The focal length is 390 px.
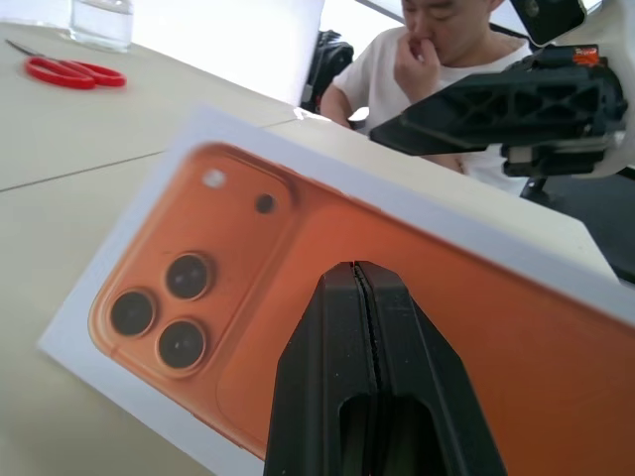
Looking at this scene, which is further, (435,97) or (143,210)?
(435,97)

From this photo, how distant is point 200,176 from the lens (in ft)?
0.417

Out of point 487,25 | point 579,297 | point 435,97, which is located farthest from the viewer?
point 487,25

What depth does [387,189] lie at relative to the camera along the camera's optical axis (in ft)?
0.385

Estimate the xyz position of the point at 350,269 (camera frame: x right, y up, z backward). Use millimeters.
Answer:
(7, -7, -89)

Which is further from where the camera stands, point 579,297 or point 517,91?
point 517,91

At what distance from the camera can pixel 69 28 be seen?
546 millimetres

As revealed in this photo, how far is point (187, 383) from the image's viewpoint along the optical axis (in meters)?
0.111

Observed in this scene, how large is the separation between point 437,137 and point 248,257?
0.098 metres

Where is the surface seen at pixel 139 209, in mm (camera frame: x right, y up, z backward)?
(-59, 10, -128)

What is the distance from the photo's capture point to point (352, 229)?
0.116 meters

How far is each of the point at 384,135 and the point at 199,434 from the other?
0.436 ft

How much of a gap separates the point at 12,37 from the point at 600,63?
2.030 feet

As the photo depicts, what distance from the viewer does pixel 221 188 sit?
12.6cm

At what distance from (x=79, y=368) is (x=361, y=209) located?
98 mm

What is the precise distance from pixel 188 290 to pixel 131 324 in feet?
0.066

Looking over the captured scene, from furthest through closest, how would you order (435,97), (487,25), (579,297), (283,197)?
(487,25) > (435,97) > (283,197) > (579,297)

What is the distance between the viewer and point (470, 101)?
0.158 meters

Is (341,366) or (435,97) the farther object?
(435,97)

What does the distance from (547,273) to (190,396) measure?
4.05 inches

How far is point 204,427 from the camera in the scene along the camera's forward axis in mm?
104

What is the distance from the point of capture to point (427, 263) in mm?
108

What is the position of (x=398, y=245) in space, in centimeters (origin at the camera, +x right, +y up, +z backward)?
(2.3, -0.2, -11.1)
